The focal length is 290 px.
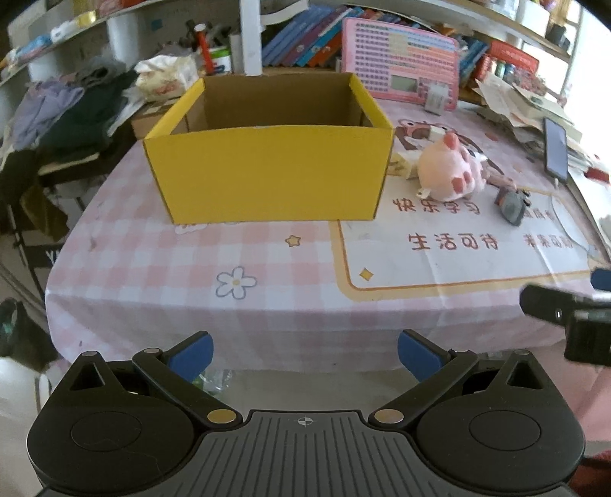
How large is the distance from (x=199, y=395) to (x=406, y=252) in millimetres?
270

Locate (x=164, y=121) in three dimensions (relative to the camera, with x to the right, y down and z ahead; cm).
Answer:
(-15.1, -15.1, 24.9)

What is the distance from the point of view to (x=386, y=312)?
25.4 cm

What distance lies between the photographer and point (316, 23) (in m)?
0.530

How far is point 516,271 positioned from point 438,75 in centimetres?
56.6

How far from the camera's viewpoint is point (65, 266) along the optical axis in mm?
268

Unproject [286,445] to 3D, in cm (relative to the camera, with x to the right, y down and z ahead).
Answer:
(-0.4, 3.8, 5.1)

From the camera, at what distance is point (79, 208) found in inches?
35.04

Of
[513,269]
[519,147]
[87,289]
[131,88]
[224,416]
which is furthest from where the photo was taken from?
[519,147]

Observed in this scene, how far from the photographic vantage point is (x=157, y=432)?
49 millimetres

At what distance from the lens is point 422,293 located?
10.43 inches

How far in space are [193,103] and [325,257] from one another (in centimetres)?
27.6

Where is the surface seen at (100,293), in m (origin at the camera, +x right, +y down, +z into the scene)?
(-0.224, 0.032, 0.250)

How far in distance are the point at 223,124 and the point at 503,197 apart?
1.484 ft

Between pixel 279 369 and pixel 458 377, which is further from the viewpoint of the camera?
pixel 279 369

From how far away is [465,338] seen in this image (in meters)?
0.288

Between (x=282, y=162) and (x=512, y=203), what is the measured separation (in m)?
0.320

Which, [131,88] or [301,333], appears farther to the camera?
[131,88]

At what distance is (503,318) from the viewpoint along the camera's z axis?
10.49 inches

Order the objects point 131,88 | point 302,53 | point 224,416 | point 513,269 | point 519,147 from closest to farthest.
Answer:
point 224,416
point 513,269
point 131,88
point 519,147
point 302,53

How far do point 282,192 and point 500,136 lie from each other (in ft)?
2.061

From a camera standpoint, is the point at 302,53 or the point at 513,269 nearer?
the point at 513,269

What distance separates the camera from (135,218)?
31.9cm
